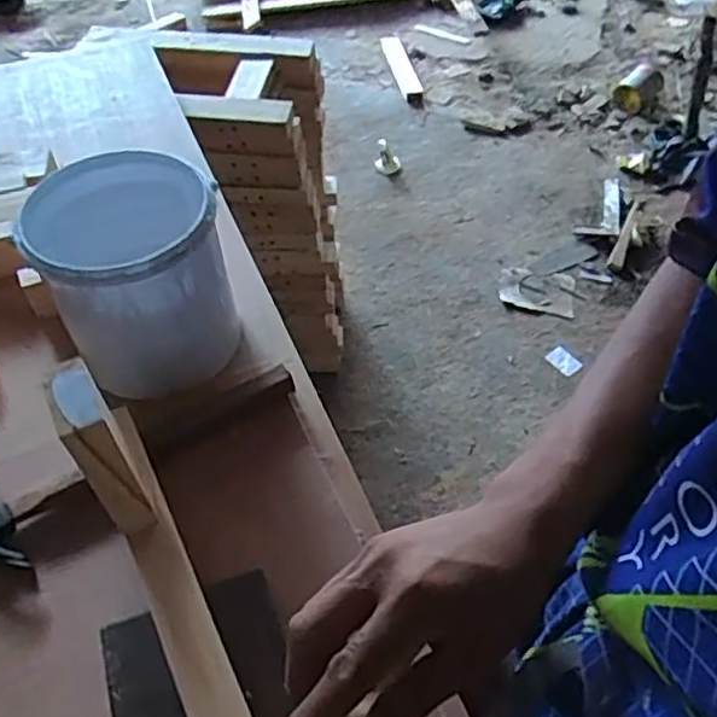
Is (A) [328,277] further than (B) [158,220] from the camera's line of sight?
Yes

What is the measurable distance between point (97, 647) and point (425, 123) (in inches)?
87.43

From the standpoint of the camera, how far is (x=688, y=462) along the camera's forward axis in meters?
0.29

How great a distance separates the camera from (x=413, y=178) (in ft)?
7.54

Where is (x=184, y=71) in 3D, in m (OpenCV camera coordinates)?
(-0.346, -0.570, 1.452)

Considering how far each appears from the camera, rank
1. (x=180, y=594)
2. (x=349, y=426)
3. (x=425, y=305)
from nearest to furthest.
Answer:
(x=180, y=594), (x=349, y=426), (x=425, y=305)

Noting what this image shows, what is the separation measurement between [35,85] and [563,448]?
1.21m

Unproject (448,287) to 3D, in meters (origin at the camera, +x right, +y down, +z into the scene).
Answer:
(0.248, -0.195, 2.000)

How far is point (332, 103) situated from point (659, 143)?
1150mm

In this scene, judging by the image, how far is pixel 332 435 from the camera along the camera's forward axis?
75.6 cm

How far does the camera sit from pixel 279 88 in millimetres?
1352

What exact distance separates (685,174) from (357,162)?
105.5cm

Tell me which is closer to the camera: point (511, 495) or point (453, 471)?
point (511, 495)

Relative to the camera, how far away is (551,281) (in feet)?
6.61

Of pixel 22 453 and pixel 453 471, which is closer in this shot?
pixel 22 453

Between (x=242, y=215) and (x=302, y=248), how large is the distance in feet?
0.45

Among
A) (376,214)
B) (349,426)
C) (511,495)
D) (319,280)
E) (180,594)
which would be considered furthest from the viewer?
(376,214)

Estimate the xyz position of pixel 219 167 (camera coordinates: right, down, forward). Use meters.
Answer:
(-0.249, -0.342, 1.309)

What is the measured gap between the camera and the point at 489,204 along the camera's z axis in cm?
221.9

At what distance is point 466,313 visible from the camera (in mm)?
1939

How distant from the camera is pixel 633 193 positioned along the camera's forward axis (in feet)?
7.42

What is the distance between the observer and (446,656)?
338 mm

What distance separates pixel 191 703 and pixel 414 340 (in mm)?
1403
